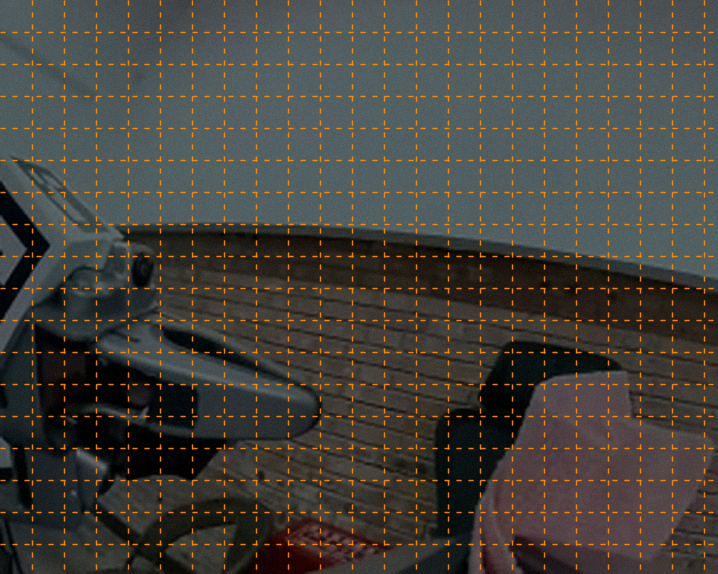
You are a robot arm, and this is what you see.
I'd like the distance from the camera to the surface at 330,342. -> 136 cm
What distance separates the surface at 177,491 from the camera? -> 148 cm
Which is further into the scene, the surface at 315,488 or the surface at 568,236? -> the surface at 315,488
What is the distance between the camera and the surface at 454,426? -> 90 cm
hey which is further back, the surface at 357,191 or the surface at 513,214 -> the surface at 357,191
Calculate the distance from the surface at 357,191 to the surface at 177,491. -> 141 cm
